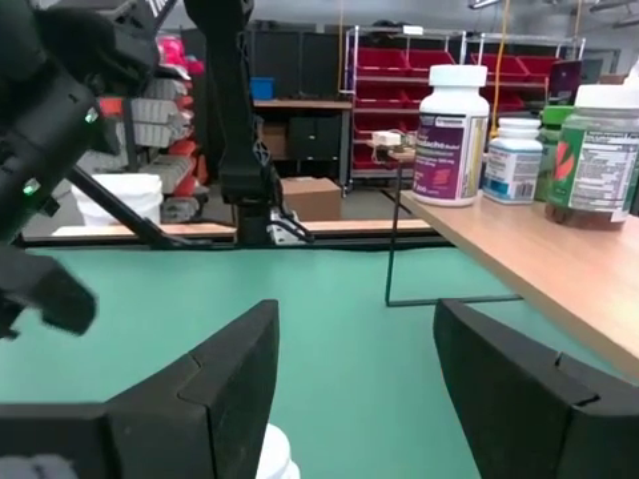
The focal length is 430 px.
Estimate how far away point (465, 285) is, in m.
0.589
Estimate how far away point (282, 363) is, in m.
0.415
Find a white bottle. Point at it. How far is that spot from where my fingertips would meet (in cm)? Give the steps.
Where the fingertips would meet: at (356, 314), depth ≈ 10.9 cm
White bottle: at (453, 108), depth ≈ 39.0 cm
Forward = object depth - fingertip depth = 39.0 - 10.9 = 28.1 cm
Right of the fingertips ≈ 11.6 cm
Down from the fingertips ≈ -13.9 cm
Total distance = sqrt(forward^2 + right^2 + down^2) = sqrt(28.1^2 + 11.6^2 + (-13.9)^2) = 33.4 cm
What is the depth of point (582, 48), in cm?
436.7
